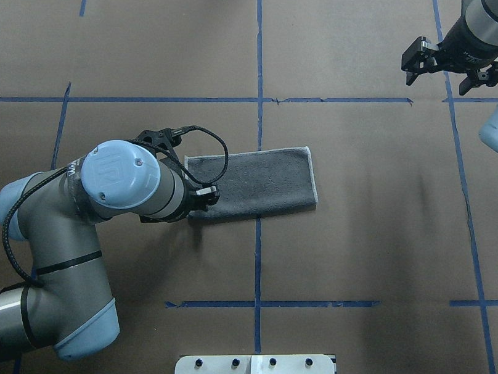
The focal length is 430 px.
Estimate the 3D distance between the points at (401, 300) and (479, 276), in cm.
15.1
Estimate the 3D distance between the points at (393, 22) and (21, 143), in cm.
82.9
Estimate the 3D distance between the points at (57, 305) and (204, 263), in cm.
32.1
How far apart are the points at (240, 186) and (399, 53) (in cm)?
45.3
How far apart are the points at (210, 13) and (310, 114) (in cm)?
33.3
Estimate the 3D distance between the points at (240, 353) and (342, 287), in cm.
20.7
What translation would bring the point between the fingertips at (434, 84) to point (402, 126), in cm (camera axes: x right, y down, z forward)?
-1.0, 6.3, 14.9
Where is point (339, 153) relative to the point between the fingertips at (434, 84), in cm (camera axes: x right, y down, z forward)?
-14.3, 11.8, 12.2
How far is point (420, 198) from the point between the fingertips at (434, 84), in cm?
22.3
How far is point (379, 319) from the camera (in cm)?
75.0
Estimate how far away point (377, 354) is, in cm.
73.1
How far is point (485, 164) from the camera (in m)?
0.853
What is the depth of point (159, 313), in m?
0.751
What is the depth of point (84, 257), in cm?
50.6
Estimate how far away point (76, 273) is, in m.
0.496
